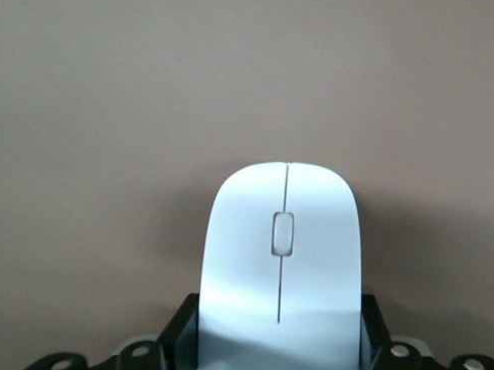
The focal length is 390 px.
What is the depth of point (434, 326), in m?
0.18
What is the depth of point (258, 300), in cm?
13.4
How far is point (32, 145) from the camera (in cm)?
17.1
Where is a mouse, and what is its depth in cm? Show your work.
Pixel: (280, 293)
Edge pixels: (200, 281), (360, 284)
Span in pixels = sqrt((360 - 200)^2 + (284 - 281)^2) = 160 px
Actual span: about 5.6 cm
Distance = focal length * actual span / span in pixels = 390 * 5.6 / 160 = 13.7 cm
